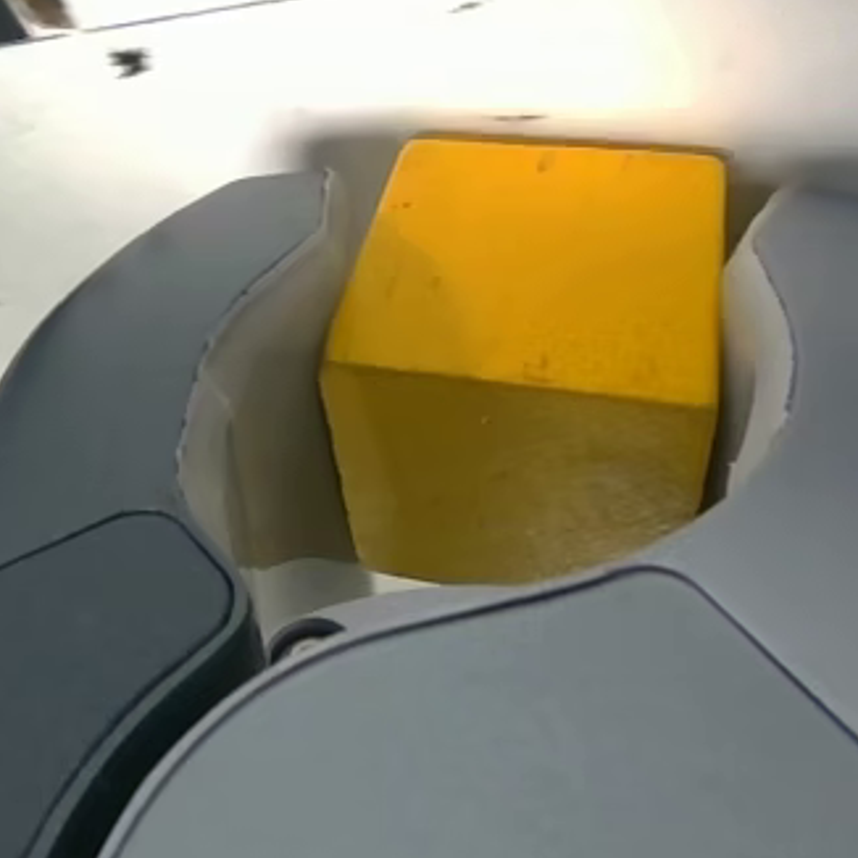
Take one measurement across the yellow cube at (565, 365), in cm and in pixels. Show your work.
Real span: about 4.1 cm
Edges: (325, 353), (719, 374)
Span in pixels = sqrt((719 - 325)^2 + (374 - 353)^2) = 395 px
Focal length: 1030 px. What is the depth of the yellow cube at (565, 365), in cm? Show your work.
Depth = focal length * real span / span in pixels = 1030 * 4.1 / 395 = 10.7 cm
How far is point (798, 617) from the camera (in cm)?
6.0
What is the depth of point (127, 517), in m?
0.077
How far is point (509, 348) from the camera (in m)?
0.109
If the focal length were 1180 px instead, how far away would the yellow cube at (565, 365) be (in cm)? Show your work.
Depth = focal length * real span / span in pixels = 1180 * 4.1 / 395 = 12.2 cm
